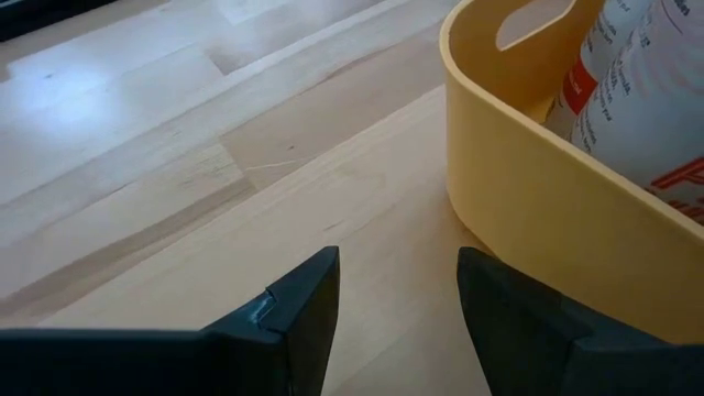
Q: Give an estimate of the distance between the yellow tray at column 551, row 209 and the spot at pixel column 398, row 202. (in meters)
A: 0.082
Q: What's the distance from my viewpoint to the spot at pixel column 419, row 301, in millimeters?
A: 146
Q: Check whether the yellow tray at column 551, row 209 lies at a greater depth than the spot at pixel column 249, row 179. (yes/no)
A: no
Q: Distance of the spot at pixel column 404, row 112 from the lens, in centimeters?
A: 20.1
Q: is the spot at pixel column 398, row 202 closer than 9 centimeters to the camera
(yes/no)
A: no
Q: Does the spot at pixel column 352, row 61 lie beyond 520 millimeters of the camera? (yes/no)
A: no
